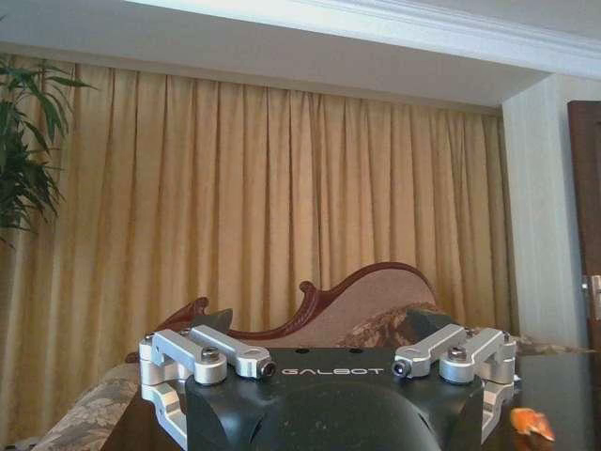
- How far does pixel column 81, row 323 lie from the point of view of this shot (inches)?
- About 86.2 in.
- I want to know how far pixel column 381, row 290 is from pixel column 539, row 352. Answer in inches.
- Straight line: 31.8 in.
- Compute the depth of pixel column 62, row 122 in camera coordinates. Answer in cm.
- 221.3 cm.
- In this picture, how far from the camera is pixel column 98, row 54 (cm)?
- The depth is 217.9 cm.
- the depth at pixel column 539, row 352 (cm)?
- 143.5 cm, roughly.
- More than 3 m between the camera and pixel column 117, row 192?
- no
